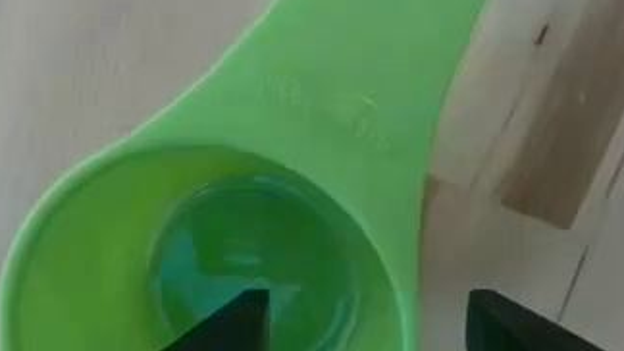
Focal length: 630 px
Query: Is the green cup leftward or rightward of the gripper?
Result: Left.
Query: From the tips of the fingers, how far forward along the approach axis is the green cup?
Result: ~1.9 inches.
